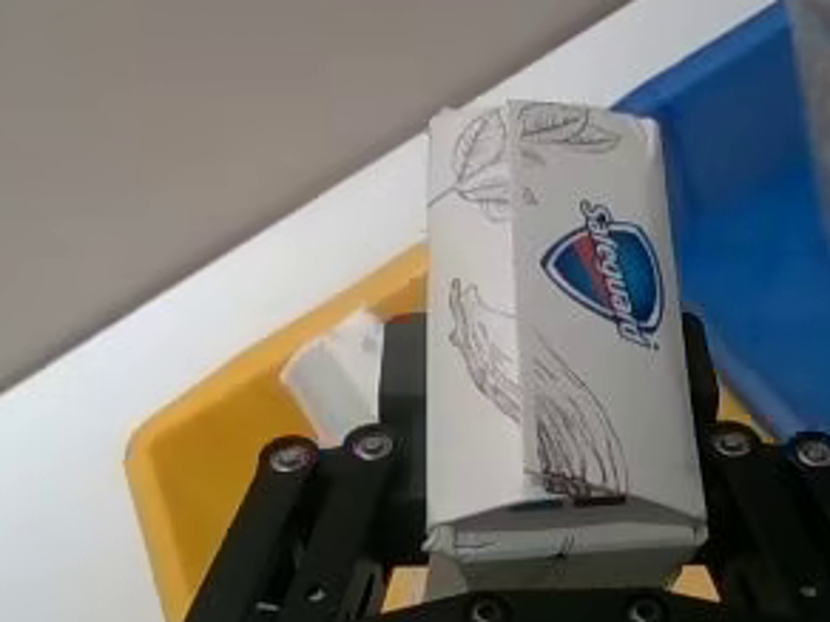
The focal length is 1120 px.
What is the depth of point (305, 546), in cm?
13.9
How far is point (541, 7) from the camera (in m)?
0.588
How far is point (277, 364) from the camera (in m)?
0.384
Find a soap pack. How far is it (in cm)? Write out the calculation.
Position in the image: (555, 333)
Edge pixels: (427, 348), (680, 340)
Span in pixels = √((680 − 427)² + (348 − 340)²) = 253 px
Actual span ≈ 3.3 cm
Distance = focal length × actual span ÷ span in pixels = 1120 × 3.3 ÷ 253 = 14.6 cm
